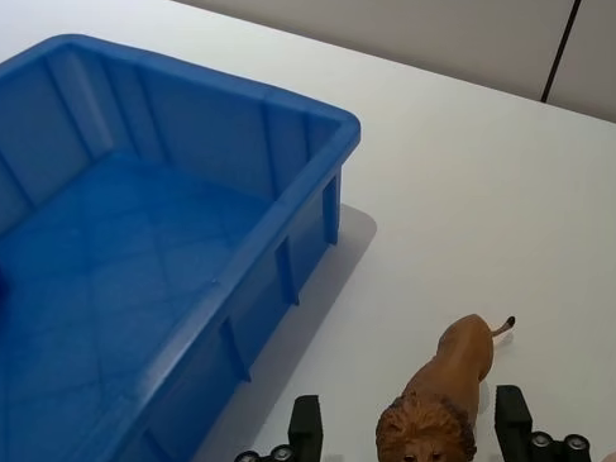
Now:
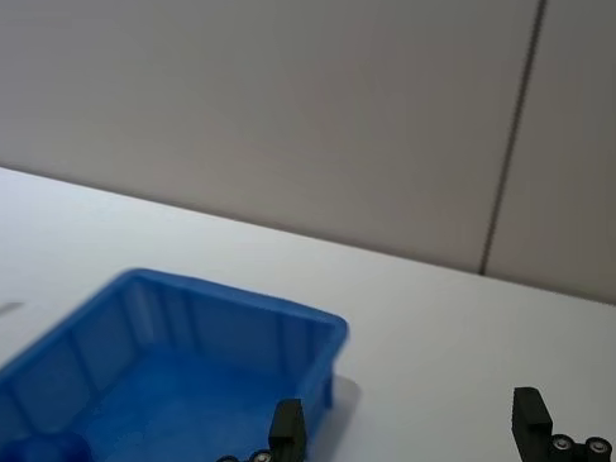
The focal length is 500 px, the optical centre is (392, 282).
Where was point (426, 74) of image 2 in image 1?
out of view
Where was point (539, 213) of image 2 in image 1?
out of view
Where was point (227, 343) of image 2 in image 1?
[199, 151]
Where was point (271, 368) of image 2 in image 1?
[258, 189]
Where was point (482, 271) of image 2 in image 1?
[544, 98]
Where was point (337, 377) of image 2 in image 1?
[344, 207]
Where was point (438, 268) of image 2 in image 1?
[487, 90]
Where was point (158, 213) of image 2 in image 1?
[135, 3]
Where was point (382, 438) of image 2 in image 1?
[398, 285]
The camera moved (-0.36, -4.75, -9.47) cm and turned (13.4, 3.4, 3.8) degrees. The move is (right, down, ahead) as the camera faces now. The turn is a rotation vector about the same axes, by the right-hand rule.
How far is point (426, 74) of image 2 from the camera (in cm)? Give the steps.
In image 1: out of view, so can't triangulate
Depth: about 44.0 cm
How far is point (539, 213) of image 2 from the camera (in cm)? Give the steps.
In image 1: out of view, so can't triangulate
Depth: about 48.2 cm
